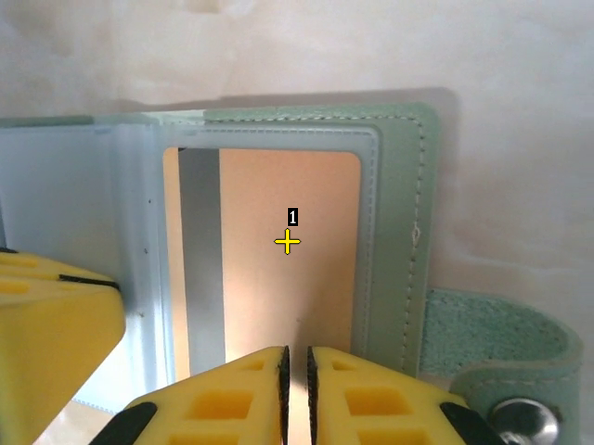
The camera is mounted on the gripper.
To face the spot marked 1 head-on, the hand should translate 0.003 metres left and 0.029 metres up.
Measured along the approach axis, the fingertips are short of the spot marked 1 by 0.013 metres.
